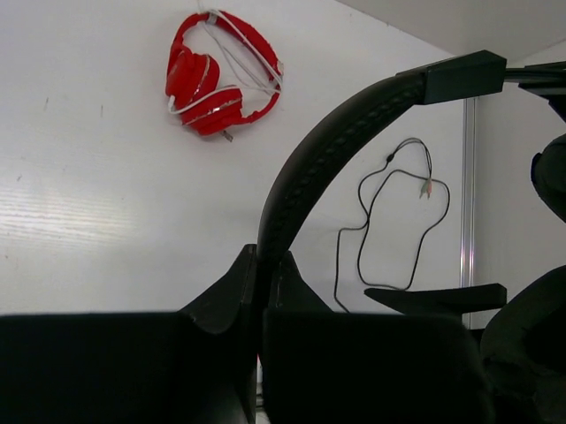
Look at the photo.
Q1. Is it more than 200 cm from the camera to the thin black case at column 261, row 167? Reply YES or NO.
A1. not in this picture

Q2. Give a pixel on the table, and its distance along the optical axis in centimeters.
A2. column 389, row 222, 68.3 cm

